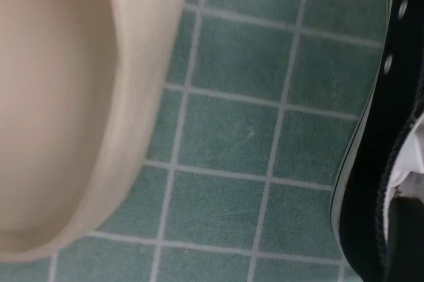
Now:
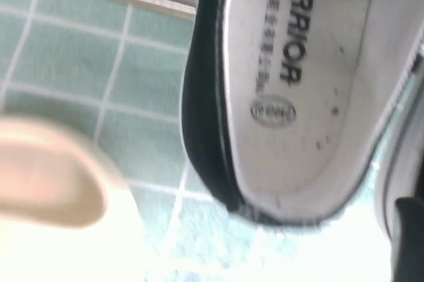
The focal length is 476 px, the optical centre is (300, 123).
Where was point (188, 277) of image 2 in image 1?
out of view
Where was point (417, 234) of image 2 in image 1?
on the gripper
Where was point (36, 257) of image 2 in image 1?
out of view
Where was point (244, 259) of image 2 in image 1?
out of view
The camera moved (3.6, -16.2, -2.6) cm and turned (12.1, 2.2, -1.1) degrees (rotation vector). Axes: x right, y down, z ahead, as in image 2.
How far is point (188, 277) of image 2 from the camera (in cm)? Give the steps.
In image 1: out of view, so can't triangulate
Depth ≈ 26.3 cm
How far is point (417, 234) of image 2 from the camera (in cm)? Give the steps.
In image 1: it moves with the camera, so can't triangulate
Depth ≈ 9.5 cm
